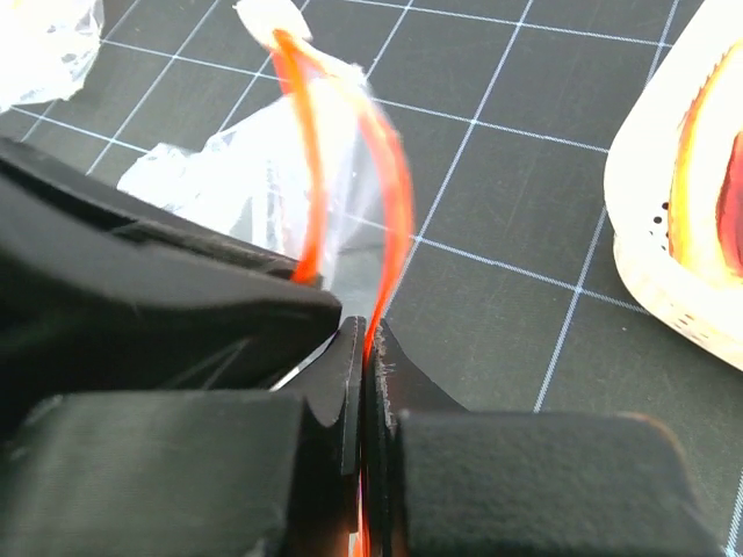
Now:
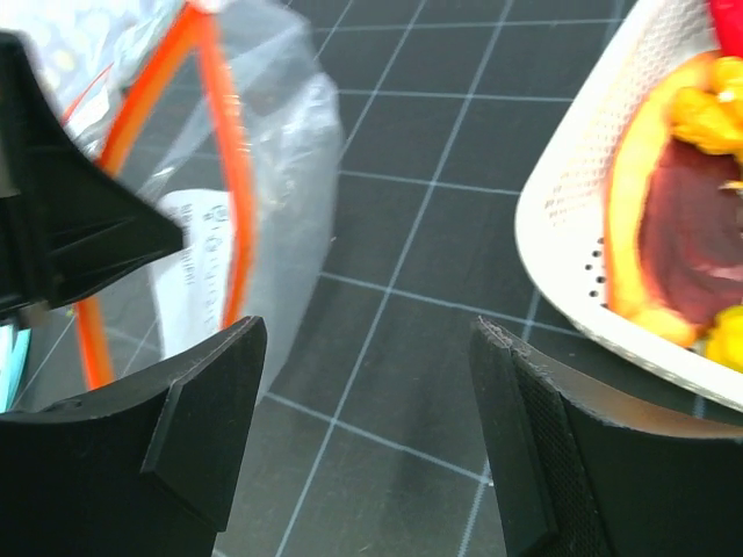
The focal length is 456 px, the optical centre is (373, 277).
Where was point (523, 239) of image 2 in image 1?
[612, 195]
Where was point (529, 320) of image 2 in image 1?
[578, 287]
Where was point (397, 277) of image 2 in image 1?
[429, 225]
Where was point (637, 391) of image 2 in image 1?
[694, 374]
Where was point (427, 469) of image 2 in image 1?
hidden
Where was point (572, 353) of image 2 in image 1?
[625, 326]
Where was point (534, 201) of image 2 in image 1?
[627, 151]
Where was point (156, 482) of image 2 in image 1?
on the gripper
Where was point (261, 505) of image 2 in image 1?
hidden
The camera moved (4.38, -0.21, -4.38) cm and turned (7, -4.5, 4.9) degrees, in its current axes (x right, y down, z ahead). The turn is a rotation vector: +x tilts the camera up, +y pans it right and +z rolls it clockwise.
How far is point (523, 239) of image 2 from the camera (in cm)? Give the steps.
Match in image 1: (612, 195)
Lens distortion: small
With the camera's turn undone = (612, 195) rotated by (-7, 4.5, -4.9) degrees = (649, 227)
Shift in x = 649 - 523 = 126 px
Pixels from centre = 649 - 373 = 276 px
Depth = (focal length * move right - pixels from centre * move ahead) / shift = (456 * 4.38 - 276 * (-4.38)) / 126 = (1997.28 - (-1208.88)) / 126 = 3206.16 / 126 = 25.4 cm
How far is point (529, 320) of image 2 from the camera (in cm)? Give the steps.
Match in image 1: (578, 287)
Lens distortion: small
With the camera's turn undone = (578, 287) rotated by (-7, 4.5, -4.9) degrees = (627, 325)
Shift in x = 627 - 529 = 98 px
Pixels from centre = 627 - 373 = 254 px
Depth = (focal length * move right - pixels from centre * move ahead) / shift = (456 * 4.38 - 254 * (-4.38)) / 98 = (1997.28 - (-1112.52)) / 98 = 3109.8 / 98 = 31.7 cm
